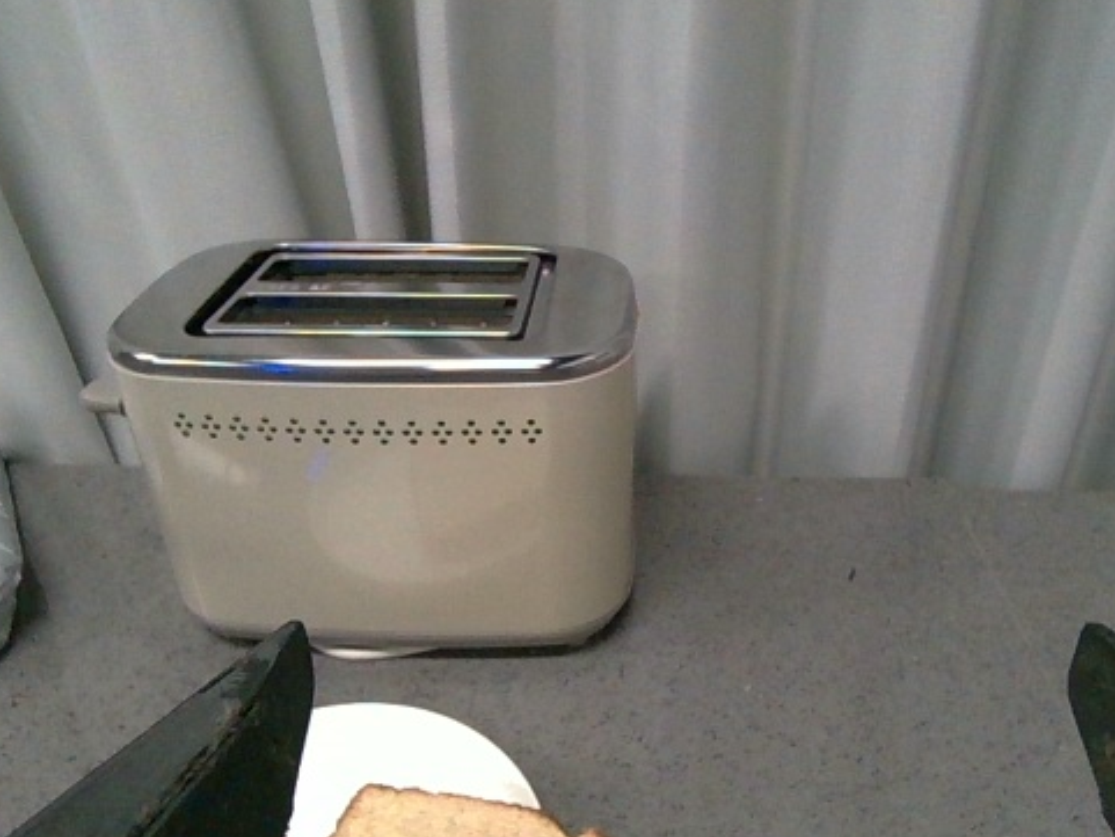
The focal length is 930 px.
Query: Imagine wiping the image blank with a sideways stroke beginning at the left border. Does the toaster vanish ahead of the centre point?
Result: Yes
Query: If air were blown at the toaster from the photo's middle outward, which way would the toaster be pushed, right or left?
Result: Left
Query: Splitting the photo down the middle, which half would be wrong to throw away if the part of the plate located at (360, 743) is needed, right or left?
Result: Left
